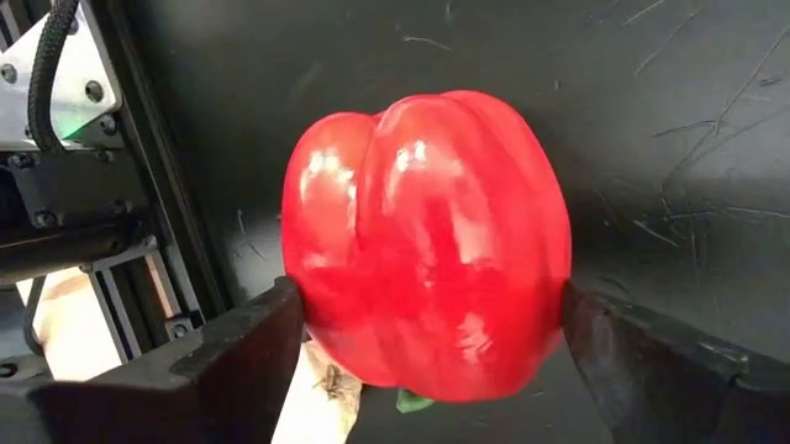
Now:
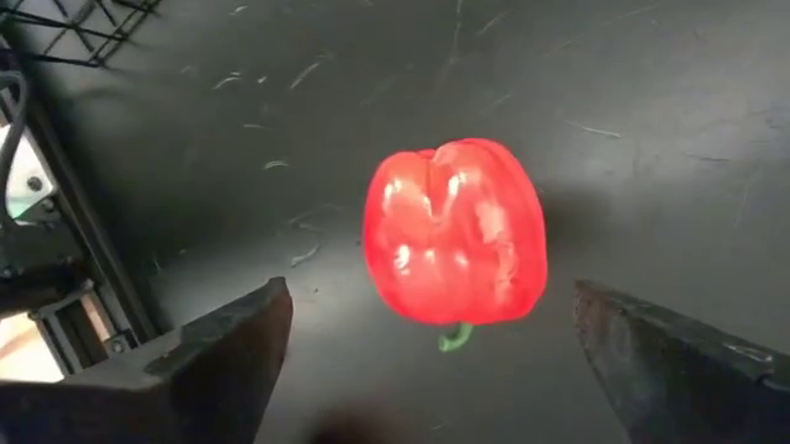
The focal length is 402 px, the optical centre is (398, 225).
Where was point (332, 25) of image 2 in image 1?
out of view
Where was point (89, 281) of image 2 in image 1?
[152, 238]
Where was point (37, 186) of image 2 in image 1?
[97, 95]
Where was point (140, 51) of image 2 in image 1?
out of view
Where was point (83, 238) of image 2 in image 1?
[150, 177]
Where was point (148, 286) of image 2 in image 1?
[227, 254]
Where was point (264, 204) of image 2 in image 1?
hidden
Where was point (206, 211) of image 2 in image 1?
hidden
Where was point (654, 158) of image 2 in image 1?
out of view
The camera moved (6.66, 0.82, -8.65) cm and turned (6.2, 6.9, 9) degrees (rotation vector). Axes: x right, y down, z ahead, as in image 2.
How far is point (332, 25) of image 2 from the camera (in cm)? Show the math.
Same point in image 1: out of view, so can't triangulate
Estimated depth ≈ 21.6 cm
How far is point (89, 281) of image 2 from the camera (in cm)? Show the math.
Same point in image 1: (152, 238)
Lens distortion: small
With the camera's turn undone = (152, 238) rotated by (-6.2, -6.9, -9) degrees = (85, 331)
Parallax in y = 331 - 281 = 50 px
Pixels from centre = 331 - 225 = 106 px
Depth = (focal length · move down - pixels from centre · move ahead) / parallax = (402 · 0.82 - 106 · (-8.65)) / 50 = (329.64 - (-916.9)) / 50 = 1246.54 / 50 = 24.9 cm
